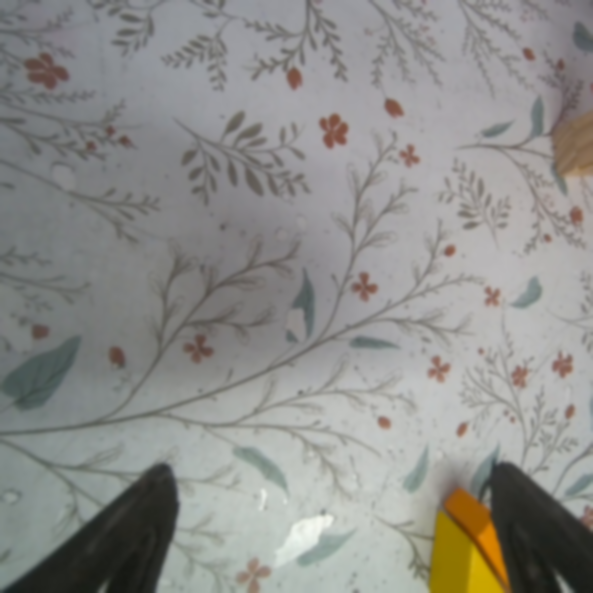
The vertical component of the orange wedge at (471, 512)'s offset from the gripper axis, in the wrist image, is 8.6 cm down.
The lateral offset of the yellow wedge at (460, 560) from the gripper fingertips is 6.2 cm right.
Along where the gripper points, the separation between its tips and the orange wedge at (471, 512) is 4.5 cm.
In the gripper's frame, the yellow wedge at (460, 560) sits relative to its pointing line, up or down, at 9.7 cm down.
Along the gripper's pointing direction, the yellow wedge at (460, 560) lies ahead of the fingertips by 3.0 cm.
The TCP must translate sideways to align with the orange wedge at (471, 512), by 7.0 cm right.
